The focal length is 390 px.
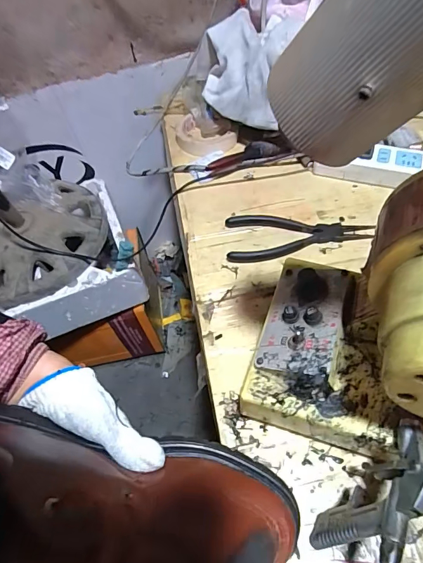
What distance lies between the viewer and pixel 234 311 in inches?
17.67

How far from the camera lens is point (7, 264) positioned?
704mm

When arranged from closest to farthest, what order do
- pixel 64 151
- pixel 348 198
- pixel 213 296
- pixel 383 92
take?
pixel 383 92 → pixel 213 296 → pixel 348 198 → pixel 64 151

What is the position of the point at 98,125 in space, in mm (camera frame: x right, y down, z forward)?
(-222, -307, 788)

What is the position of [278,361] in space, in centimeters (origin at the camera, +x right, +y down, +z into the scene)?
(5.9, 7.0, 33.0)

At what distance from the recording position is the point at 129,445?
0.28 meters

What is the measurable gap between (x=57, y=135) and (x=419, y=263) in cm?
74.6

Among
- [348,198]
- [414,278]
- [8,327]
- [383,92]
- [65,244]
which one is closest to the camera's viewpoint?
[383,92]

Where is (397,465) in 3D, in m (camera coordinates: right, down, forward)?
(0.134, 0.133, 0.268)

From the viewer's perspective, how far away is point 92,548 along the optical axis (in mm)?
194

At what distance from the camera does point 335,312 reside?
0.34 meters

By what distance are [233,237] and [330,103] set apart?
34.3 centimetres

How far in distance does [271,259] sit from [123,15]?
0.53 meters

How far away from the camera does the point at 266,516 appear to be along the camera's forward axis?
0.872ft

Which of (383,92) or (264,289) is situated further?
(264,289)

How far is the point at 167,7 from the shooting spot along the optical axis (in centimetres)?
65.9

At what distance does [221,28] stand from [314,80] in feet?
1.56

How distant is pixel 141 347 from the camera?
3.039 feet

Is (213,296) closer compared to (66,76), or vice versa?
(213,296)

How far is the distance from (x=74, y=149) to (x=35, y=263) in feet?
0.87

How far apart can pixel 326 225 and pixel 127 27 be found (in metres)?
0.50

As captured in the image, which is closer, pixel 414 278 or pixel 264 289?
pixel 414 278

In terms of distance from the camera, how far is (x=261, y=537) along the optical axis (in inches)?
10.12
